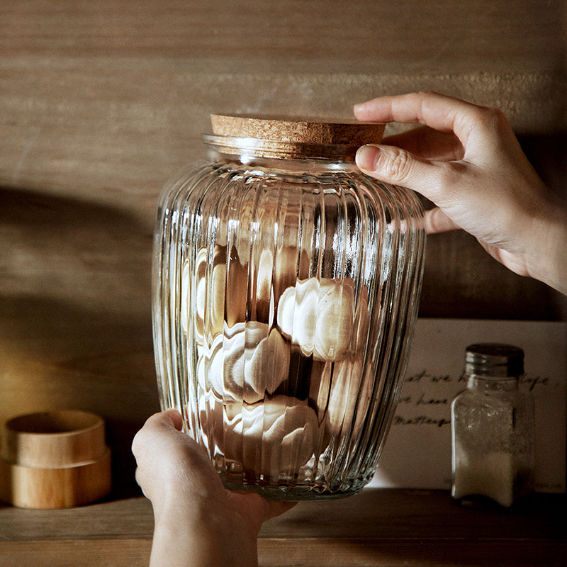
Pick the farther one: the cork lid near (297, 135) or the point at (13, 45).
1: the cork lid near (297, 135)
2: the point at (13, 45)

2

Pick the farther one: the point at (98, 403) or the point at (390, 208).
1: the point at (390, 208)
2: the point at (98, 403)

2

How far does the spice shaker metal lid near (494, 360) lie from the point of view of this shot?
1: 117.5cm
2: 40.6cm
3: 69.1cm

3

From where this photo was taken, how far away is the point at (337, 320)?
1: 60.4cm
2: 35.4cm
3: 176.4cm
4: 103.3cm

1

